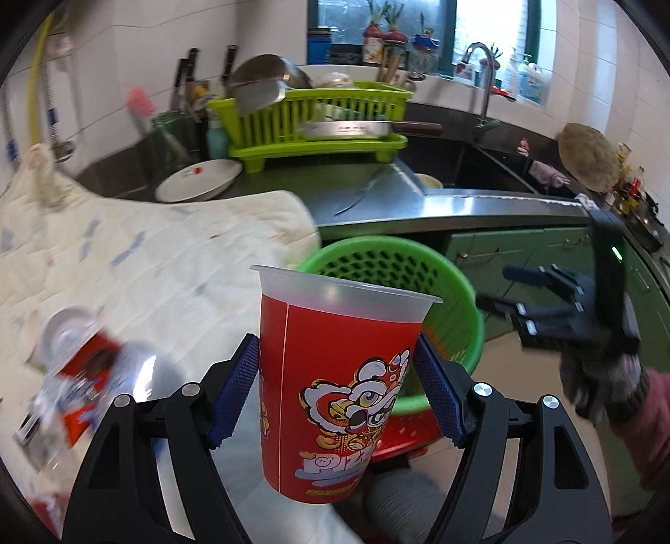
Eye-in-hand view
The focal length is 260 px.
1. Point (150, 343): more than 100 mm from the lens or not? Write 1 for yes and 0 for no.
1
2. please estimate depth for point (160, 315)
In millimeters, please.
Close to 248 mm.
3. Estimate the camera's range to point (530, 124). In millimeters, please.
It's roughly 799 mm from the lens.
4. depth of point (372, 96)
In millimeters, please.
Its depth is about 433 mm.
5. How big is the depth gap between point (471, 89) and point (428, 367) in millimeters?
Point (471, 89) sits 602 mm further back.
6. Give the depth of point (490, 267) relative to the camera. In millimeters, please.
Around 565 mm.
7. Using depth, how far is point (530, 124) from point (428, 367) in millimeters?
About 1319 mm, straight-line.
